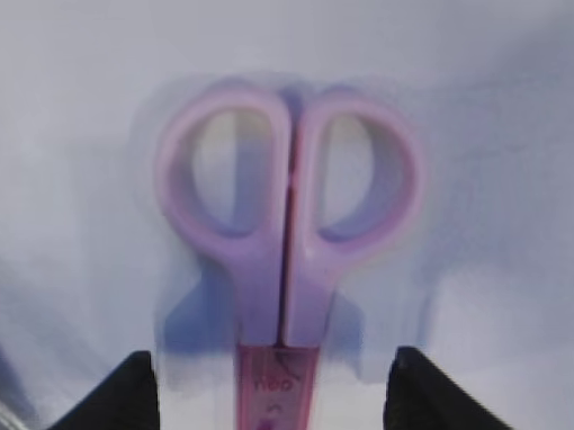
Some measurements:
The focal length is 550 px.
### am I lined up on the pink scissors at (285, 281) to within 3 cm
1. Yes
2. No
1

